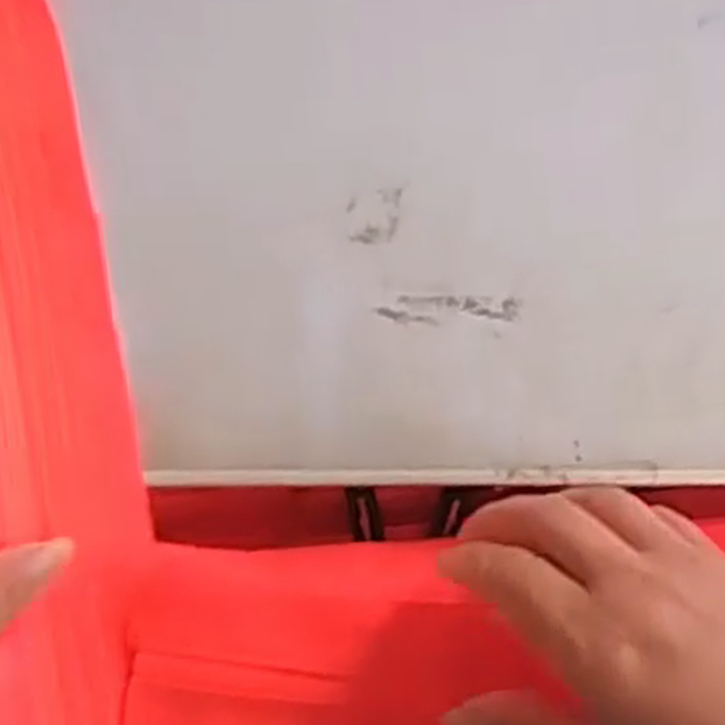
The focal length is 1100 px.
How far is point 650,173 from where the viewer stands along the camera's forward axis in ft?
1.36

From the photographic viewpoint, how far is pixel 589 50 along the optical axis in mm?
425

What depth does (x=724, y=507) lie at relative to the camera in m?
0.41

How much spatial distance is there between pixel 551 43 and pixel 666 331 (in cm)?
12.1

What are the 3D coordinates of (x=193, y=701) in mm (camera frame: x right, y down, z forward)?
(-57, 118, 389)

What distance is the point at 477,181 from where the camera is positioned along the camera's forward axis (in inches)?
16.49

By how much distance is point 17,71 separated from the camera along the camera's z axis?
17.15 inches

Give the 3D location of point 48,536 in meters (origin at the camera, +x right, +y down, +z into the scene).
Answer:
(-0.104, 0.060, 0.392)

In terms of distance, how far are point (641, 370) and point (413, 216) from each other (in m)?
0.10

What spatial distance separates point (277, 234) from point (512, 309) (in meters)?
0.09

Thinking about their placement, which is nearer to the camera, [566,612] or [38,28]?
[566,612]

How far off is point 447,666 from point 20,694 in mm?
141

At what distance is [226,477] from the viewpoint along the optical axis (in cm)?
40.4

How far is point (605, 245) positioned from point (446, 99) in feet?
0.27

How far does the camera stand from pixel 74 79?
0.43m

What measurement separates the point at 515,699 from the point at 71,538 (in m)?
0.16

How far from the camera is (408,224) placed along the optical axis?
0.42m

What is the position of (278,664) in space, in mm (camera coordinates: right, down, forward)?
(-28, 107, 391)

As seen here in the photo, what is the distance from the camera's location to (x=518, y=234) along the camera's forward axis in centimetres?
41.4
